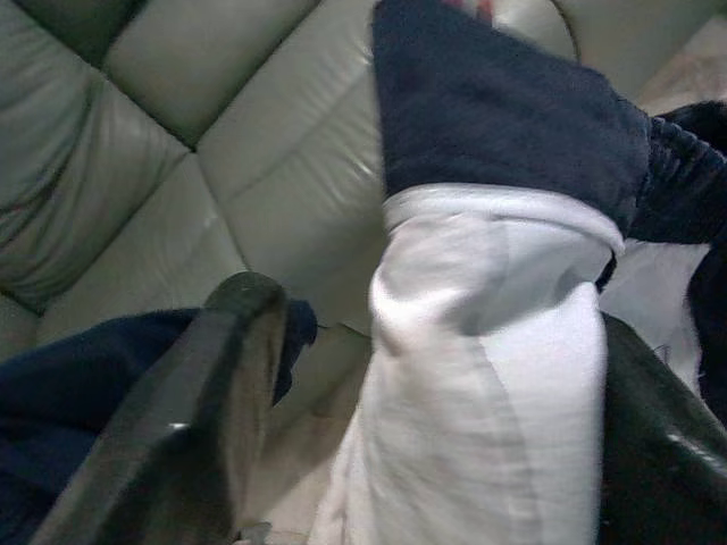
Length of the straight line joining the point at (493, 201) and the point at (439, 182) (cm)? About 0.9 centimetres.
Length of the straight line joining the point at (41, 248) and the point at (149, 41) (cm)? About 44.1 centimetres.
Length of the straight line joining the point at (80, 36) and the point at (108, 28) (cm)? About 5.3 centimetres.
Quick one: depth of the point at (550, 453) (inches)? The point at (550, 453) sits about 2.4 inches away.
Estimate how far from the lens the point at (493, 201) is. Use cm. Estimated at 6.9 centimetres.
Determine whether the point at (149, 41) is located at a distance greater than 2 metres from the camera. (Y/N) N
